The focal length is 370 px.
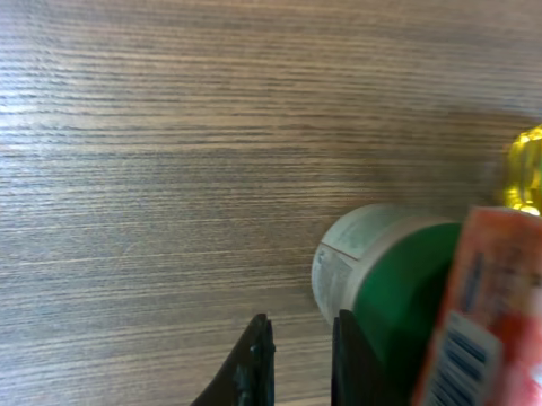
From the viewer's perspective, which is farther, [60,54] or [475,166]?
[475,166]

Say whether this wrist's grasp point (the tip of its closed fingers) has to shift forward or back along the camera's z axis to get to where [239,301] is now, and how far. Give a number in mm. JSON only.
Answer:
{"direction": "forward", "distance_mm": 80}

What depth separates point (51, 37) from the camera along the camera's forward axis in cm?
15.4

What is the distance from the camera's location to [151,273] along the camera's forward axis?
16.9 centimetres

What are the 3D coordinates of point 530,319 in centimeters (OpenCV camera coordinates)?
(5.2, 2.4, 6.9)

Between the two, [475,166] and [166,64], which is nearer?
[166,64]

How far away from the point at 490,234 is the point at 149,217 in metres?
0.13

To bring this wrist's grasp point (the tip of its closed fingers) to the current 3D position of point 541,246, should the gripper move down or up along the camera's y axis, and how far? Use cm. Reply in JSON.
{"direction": "up", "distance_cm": 2.5}

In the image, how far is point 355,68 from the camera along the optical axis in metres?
0.17

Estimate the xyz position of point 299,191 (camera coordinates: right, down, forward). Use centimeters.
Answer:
(1.4, -0.6, 17.2)

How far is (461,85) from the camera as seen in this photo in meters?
0.18

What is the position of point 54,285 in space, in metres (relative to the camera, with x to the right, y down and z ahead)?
(-0.092, 0.036, 0.165)

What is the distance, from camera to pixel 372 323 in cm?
10.8

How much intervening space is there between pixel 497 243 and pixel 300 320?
0.12 m

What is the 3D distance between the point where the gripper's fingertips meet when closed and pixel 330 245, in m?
0.07

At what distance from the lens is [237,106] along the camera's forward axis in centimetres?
16.5

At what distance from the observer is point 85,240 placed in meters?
0.16

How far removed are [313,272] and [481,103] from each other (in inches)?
4.80

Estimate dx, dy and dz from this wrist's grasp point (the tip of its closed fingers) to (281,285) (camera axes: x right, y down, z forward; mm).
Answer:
(-2, 6, 82)

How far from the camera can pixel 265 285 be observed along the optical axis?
176 millimetres

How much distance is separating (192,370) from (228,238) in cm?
6.6

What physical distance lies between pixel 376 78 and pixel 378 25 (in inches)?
0.96

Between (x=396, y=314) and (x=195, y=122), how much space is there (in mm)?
114

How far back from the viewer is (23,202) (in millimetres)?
160
